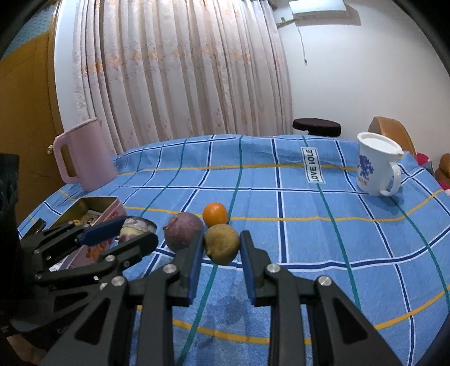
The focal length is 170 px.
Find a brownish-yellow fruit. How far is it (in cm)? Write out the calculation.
Position in the image: (222, 241)
Endpoints: (222, 223), (222, 265)
Size in pixels = 265 - 223 = 42 px
True size ≈ 2.8 cm
Depth = focal length × true size / size in pixels = 170 × 2.8 / 42 = 11.3 cm
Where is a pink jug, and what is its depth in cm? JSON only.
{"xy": [94, 167], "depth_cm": 42.5}
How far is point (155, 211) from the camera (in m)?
0.29
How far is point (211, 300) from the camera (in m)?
0.14
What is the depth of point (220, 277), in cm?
16.7
